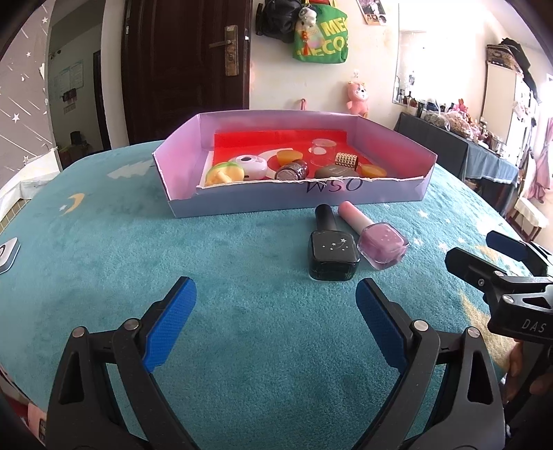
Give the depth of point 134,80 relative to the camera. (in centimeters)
82.6 centimeters.
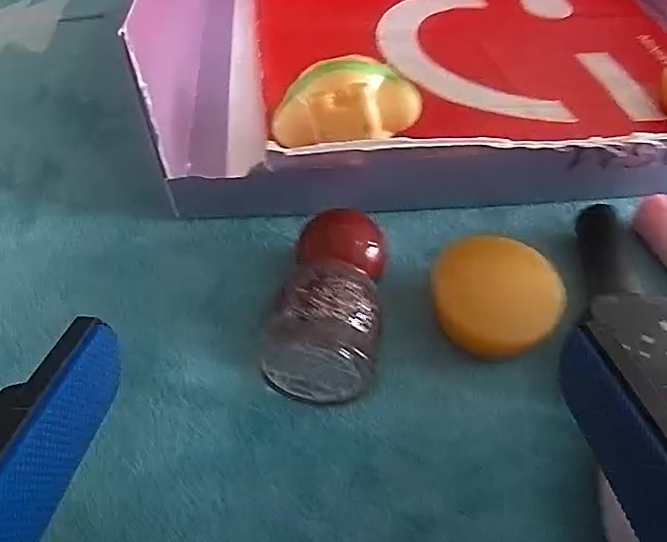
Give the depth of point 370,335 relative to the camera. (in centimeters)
14.2 centimeters.
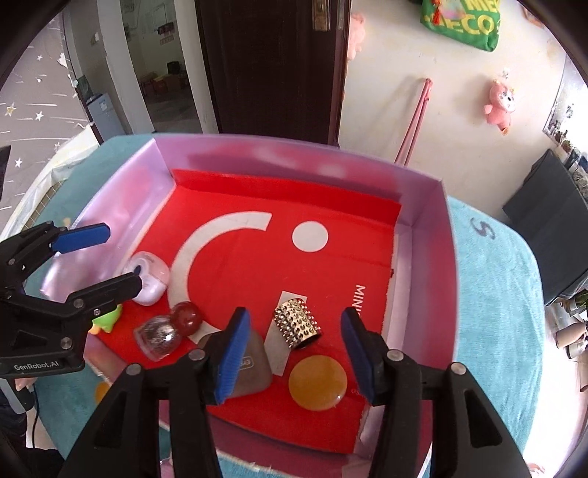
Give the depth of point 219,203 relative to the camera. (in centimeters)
22.5 centimeters.
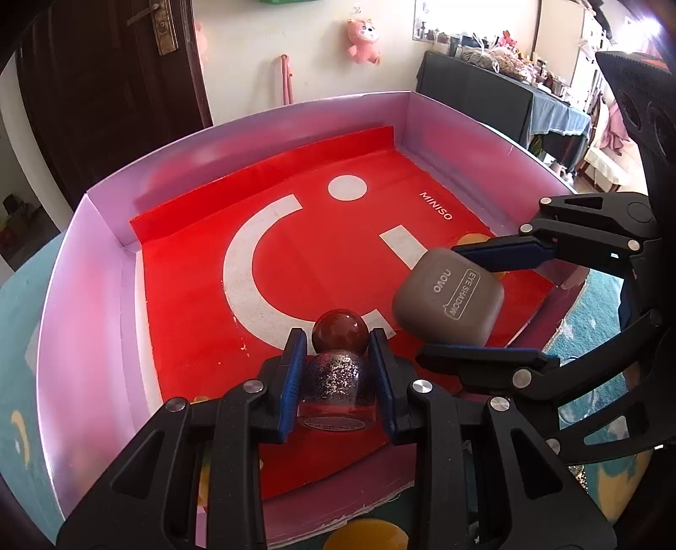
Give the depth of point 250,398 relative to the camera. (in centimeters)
6.9 centimeters.
